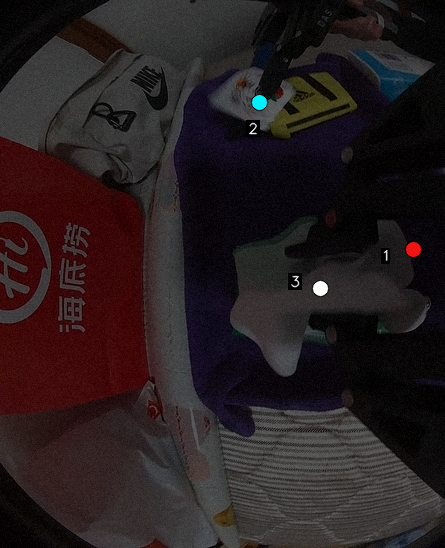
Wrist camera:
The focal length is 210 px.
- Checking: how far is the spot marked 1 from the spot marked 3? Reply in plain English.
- The vector from the spot marked 1 to the spot marked 3 has a length of 9.2 cm.
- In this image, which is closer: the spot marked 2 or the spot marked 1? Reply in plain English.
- Between the spot marked 2 and the spot marked 1, the lens is nearest to the spot marked 1.
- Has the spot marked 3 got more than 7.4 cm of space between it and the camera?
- Yes
